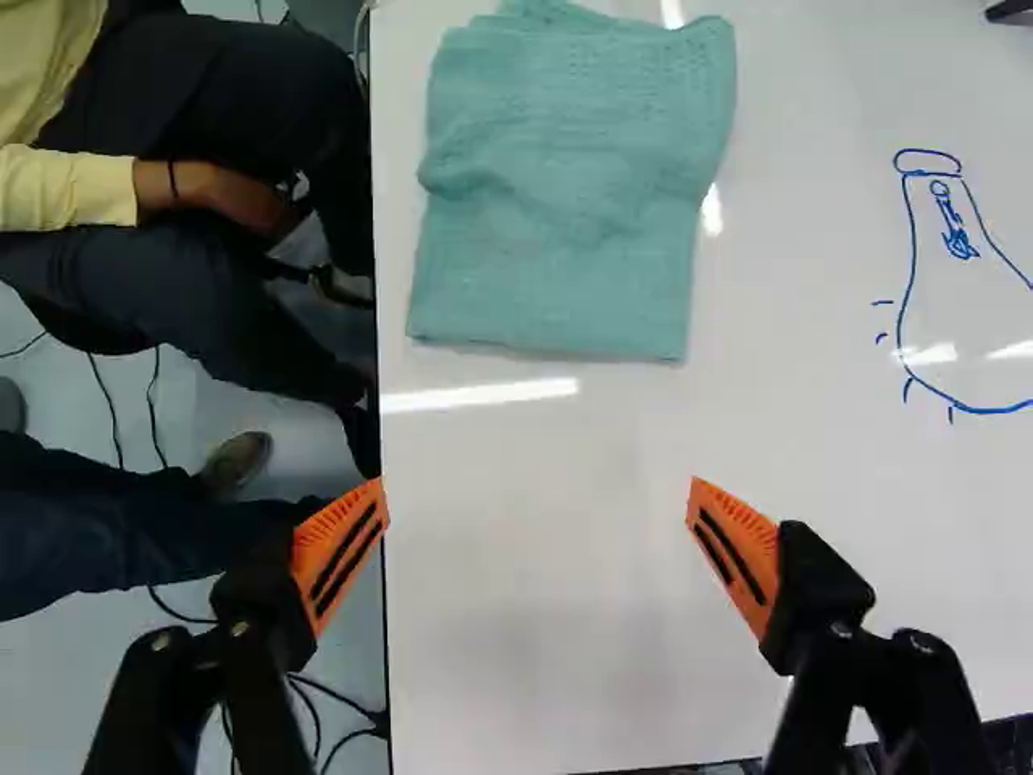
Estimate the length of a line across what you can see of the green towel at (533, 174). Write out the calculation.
Real span ≈ 16.8 cm
Edges: (420, 163), (706, 193)
Span in pixels = √((706 − 420)² + (193 − 163)²) = 288 px
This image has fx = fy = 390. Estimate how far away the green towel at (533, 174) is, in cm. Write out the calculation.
Depth = focal length × real span ÷ span in pixels = 390 × 16.8 ÷ 288 = 22.8 cm
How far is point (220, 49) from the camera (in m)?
0.463
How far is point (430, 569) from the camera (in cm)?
20.6
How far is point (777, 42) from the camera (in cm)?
25.6
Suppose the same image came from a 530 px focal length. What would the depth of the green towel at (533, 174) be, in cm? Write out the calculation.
Depth = focal length × real span ÷ span in pixels = 530 × 16.8 ÷ 288 = 30.9 cm
